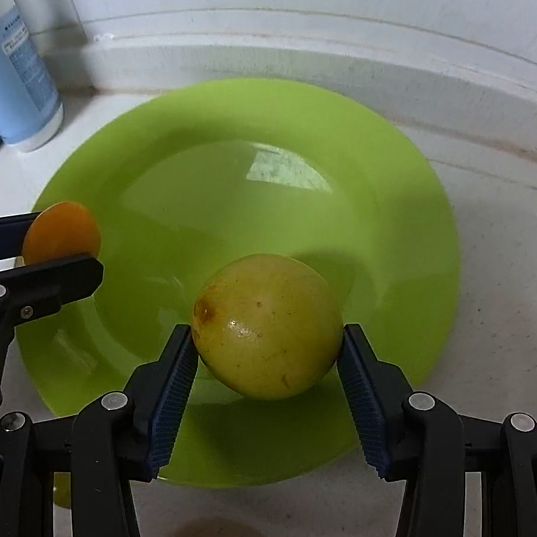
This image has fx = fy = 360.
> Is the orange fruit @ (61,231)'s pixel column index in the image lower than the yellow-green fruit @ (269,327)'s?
Yes.
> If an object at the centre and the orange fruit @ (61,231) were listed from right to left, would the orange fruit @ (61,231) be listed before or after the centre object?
After.
